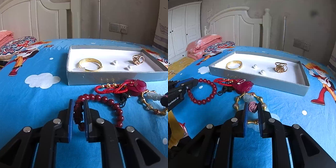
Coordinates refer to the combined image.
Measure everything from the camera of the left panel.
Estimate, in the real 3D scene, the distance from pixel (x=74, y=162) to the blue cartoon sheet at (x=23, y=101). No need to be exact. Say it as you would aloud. one hundred forty-one millimetres
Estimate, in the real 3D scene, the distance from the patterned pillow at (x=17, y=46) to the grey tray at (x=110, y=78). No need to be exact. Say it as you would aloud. six hundred sixty-seven millimetres
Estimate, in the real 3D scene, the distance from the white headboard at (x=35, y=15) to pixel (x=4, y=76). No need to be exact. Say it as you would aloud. eight hundred seventy-three millimetres
